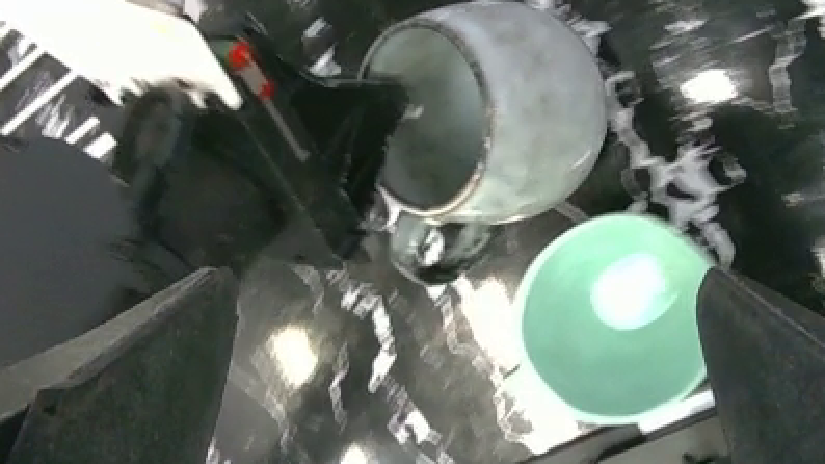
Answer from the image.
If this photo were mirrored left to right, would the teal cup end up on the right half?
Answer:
No.
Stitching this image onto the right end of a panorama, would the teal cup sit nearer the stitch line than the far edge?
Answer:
No.
